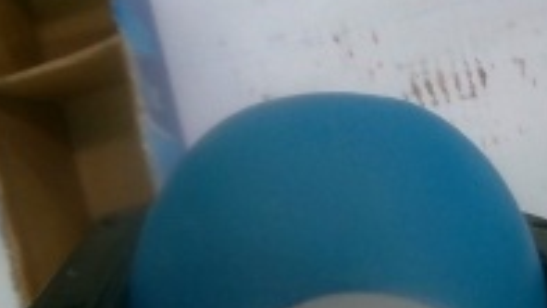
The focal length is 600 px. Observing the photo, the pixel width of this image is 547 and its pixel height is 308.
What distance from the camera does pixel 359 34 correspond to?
0.514 m

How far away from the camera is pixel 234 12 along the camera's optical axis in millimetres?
515

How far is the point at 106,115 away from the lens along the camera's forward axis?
505 millimetres

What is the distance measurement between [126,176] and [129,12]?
164 millimetres

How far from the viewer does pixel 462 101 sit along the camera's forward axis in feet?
1.678

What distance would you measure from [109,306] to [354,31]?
0.461 meters

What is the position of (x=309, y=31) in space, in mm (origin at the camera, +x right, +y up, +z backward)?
(30, 100, -514)

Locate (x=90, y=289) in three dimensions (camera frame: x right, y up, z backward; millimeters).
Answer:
(-24, -18, -78)

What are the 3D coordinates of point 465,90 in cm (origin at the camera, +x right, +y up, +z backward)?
(15.9, 5.2, -51.2)

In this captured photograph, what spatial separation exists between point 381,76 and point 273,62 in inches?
3.58

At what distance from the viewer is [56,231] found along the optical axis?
0.428 meters

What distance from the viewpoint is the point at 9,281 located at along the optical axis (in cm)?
52.4

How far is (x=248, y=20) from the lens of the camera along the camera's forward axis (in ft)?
1.688

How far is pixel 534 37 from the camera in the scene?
513 millimetres

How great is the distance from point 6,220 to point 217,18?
0.248m

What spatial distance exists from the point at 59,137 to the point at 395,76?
0.279 metres

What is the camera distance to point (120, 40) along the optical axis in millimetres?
350

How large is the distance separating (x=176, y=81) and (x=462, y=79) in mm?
238
